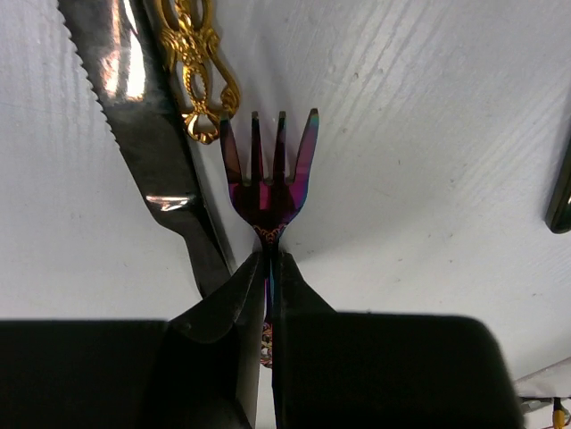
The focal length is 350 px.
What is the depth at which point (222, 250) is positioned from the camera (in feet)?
0.455

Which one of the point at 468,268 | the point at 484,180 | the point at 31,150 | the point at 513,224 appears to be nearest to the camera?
the point at 31,150

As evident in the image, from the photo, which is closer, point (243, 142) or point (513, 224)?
point (243, 142)

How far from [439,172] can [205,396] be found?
10.2 cm

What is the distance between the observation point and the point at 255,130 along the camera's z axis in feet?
0.324

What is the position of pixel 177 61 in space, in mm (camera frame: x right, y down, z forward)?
(-26, -39, 86)

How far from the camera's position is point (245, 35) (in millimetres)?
82

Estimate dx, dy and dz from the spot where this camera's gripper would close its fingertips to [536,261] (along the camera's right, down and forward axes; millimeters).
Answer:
(130, 3, 19)

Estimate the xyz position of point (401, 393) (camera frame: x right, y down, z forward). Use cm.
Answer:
(1.0, 1.5, 3.0)

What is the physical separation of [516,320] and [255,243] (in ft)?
0.610

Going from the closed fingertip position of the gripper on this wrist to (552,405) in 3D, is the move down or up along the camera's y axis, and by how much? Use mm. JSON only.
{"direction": "down", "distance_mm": 176}

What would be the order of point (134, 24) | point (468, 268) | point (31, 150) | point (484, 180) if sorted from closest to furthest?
point (134, 24) → point (31, 150) → point (484, 180) → point (468, 268)

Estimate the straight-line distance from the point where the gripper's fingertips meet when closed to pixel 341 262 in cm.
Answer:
3.3

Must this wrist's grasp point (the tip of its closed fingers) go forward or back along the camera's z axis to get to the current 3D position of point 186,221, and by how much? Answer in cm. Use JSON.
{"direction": "back", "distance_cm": 2.7}

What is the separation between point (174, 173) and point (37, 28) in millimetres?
47

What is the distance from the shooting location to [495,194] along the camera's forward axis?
131 millimetres

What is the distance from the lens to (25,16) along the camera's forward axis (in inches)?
2.98

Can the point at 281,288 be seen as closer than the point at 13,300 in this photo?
Yes

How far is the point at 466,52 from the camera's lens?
0.294ft

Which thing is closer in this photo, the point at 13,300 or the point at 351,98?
the point at 351,98

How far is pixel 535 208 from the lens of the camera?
0.455 ft

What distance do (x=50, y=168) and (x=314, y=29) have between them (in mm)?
87

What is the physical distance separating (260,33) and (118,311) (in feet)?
0.481

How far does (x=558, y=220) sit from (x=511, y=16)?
94 millimetres

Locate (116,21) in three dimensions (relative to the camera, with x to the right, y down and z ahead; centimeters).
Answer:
(-3.7, -4.5, 7.8)

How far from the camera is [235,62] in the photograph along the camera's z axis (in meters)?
0.087

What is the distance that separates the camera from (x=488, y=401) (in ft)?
0.096
